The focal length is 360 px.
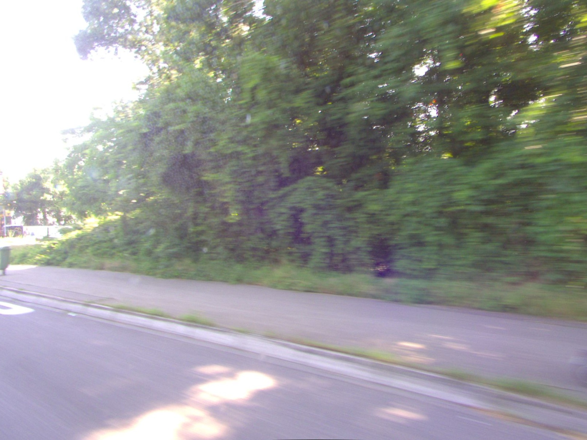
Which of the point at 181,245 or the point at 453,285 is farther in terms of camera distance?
the point at 181,245

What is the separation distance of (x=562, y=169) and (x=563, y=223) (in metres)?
0.89

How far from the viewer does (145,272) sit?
37.7ft

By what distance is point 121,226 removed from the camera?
14.1 m

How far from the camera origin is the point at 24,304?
7810mm

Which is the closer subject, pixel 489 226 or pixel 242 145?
pixel 489 226

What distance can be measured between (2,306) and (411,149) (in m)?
9.57

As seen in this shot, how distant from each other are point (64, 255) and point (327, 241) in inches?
443

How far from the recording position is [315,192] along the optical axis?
940 centimetres

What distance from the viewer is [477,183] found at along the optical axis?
6806 mm

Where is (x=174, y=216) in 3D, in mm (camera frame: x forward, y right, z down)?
(12333, -3982, -103)

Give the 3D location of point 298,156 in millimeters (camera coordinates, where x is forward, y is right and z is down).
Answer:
(10130, 152, -1705)

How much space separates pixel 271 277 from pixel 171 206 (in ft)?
16.1

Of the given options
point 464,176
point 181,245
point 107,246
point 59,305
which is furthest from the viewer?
point 107,246

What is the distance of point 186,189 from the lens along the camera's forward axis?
37.2 feet

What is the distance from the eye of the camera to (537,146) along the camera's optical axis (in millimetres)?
6246

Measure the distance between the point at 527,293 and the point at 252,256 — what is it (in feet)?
23.2

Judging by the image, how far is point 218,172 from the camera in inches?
392

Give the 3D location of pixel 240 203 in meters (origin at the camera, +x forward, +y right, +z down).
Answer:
(9.81, -1.43, -0.43)

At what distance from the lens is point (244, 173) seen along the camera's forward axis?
31.9 feet

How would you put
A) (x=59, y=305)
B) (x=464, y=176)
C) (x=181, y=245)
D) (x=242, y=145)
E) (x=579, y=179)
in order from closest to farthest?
(x=579, y=179), (x=464, y=176), (x=59, y=305), (x=242, y=145), (x=181, y=245)

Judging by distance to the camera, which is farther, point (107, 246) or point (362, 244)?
point (107, 246)

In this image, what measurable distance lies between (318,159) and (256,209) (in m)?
2.30
